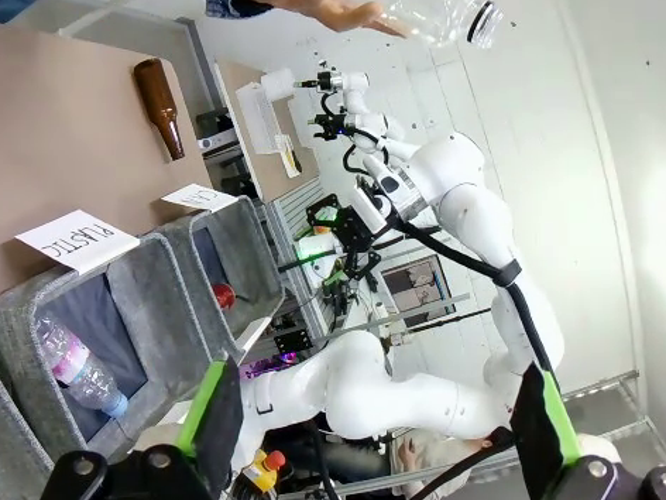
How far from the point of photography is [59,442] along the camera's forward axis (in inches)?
15.37

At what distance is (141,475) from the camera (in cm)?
9.6

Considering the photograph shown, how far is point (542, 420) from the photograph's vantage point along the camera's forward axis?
0.11m

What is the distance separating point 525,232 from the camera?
2.63 m
